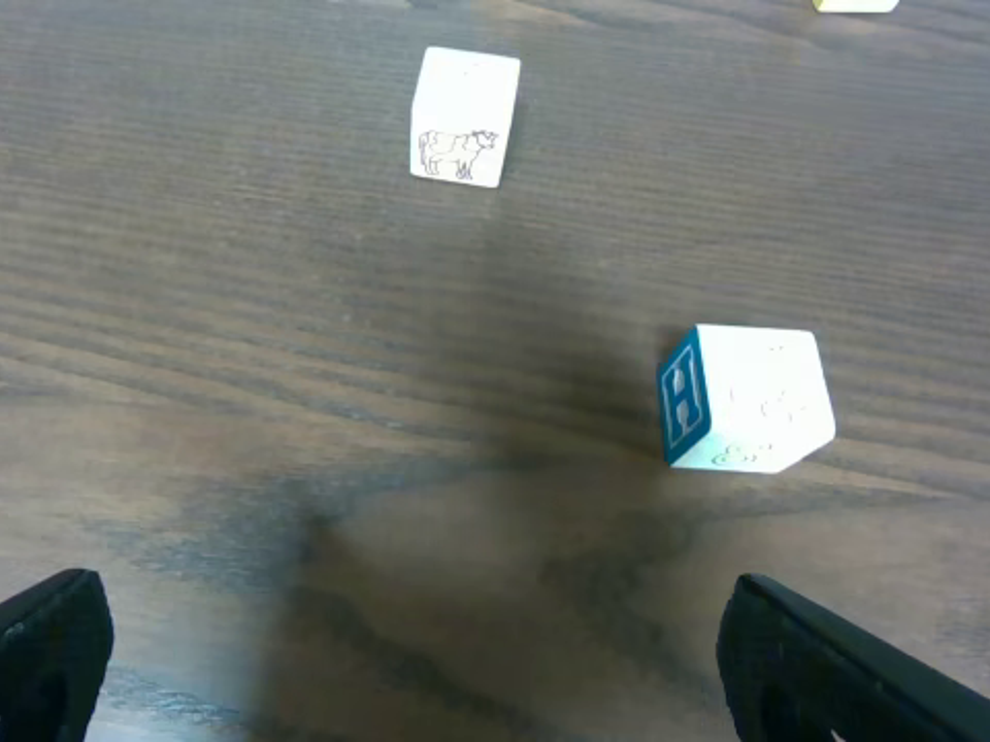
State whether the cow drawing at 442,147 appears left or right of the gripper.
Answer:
The answer is right.
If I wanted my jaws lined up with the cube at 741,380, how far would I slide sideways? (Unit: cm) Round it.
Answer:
It comes to 8 cm to the right.
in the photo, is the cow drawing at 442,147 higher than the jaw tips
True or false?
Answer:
True.
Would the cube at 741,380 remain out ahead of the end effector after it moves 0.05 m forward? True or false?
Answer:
true
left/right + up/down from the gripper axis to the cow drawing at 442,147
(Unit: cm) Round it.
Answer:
Move the gripper 1 cm to the right and 4 cm up.
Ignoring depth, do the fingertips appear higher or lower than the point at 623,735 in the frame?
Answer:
In the frame, the fingertips appear higher than the point at 623,735.
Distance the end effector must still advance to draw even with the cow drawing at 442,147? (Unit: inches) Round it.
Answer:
6 in in the pointing direction.
